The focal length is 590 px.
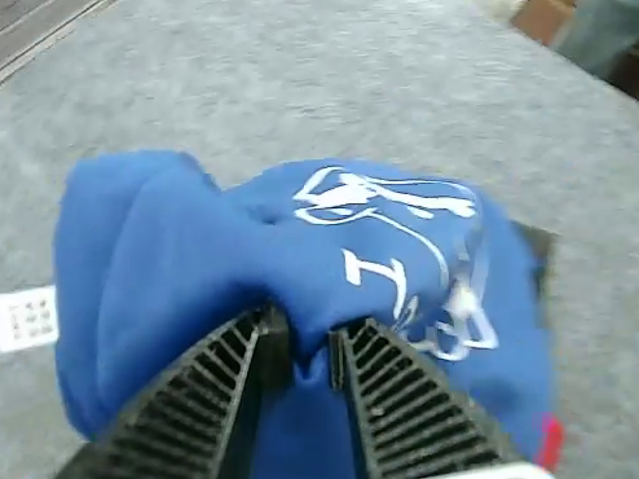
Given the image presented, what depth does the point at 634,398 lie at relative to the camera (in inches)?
13.23

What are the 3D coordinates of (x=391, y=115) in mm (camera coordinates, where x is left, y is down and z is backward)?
(-49, -85, -401)

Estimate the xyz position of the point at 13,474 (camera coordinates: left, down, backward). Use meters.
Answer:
(0.157, 0.121, -0.311)

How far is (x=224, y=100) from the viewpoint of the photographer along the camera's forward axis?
0.399 metres

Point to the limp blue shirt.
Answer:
[164,251]

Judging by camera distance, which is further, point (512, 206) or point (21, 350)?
point (512, 206)

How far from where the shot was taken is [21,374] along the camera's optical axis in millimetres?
331

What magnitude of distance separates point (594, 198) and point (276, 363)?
327mm

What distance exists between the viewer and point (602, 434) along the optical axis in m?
0.327

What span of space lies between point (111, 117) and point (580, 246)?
1.031 feet

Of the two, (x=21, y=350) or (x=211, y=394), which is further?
(x=21, y=350)

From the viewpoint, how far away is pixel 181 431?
0.093 meters

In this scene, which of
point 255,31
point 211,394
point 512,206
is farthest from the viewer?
point 255,31

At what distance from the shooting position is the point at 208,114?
0.395 m

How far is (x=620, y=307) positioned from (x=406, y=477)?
0.322m

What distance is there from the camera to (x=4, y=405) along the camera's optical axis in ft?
1.063

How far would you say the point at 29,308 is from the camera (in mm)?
344

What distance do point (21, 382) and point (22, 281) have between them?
5.8 centimetres
